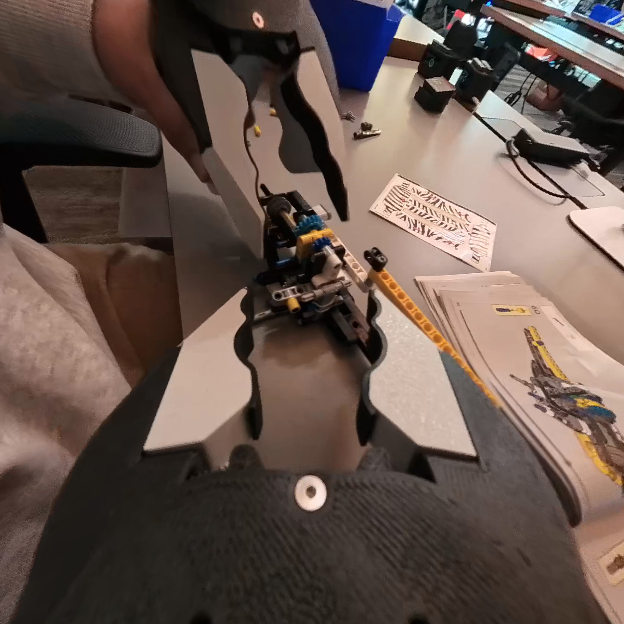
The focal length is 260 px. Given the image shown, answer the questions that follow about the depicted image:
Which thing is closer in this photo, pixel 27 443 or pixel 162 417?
pixel 162 417

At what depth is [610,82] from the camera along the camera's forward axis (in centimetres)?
117.5

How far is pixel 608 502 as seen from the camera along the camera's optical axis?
0.149 m

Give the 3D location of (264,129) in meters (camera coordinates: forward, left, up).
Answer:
(0.338, 0.061, 0.236)

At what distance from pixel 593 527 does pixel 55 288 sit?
0.359m

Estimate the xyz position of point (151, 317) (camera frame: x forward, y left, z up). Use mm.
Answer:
(224, 137, -4)

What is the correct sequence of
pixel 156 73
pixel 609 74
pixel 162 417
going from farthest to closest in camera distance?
pixel 609 74 → pixel 156 73 → pixel 162 417

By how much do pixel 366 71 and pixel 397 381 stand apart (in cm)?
57.6

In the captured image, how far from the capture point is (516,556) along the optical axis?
0.043m

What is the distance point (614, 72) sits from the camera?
1.158 meters

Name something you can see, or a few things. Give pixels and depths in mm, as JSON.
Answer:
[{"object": "blue bin", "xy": [354, 44], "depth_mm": 413}]

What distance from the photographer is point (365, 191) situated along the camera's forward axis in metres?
0.313

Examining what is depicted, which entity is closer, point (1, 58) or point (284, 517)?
point (284, 517)

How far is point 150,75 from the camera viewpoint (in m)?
0.150

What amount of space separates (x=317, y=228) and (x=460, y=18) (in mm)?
4094

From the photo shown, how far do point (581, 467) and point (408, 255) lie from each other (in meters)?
0.197

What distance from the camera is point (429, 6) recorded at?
8.110ft

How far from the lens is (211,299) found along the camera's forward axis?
0.640 ft
